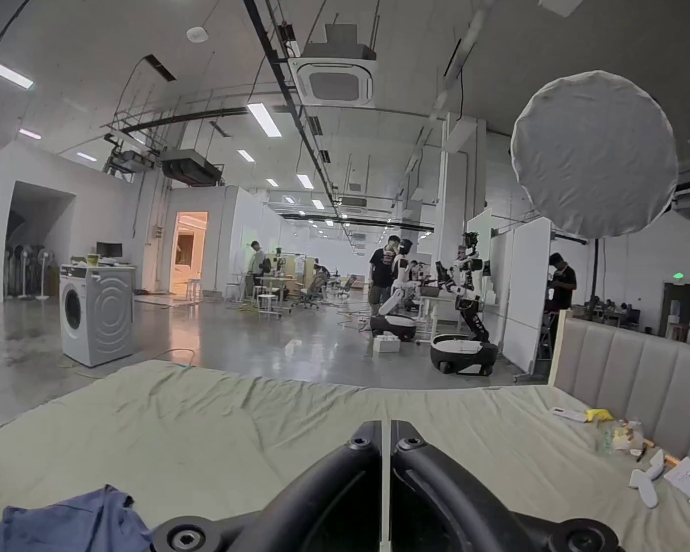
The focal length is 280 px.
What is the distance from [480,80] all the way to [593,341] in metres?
5.59

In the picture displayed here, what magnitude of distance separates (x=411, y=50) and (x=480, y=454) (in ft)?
19.29

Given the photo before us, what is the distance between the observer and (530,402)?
35.29 inches

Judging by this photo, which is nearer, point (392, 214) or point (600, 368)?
point (600, 368)

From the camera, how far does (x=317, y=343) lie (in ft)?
12.33

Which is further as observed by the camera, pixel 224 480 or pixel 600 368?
pixel 600 368

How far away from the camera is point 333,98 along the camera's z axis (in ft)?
11.05

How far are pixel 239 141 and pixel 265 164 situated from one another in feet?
3.35

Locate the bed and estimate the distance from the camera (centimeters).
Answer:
(237, 429), 68.0 centimeters

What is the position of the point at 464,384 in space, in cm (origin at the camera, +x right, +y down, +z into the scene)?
(110.4, 101.7, 235.4)

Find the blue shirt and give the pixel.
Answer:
(62,548)

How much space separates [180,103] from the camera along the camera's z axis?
18.504 ft

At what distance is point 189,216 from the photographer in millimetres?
7015

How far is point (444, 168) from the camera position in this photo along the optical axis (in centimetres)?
600.5

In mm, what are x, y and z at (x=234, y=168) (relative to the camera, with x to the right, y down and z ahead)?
(-3199, -3092, 7489)

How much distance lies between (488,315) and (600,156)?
346.7 centimetres

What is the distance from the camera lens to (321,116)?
6831 mm

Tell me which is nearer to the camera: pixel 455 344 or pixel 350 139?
pixel 455 344

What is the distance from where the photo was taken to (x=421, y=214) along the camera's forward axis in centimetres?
765.7
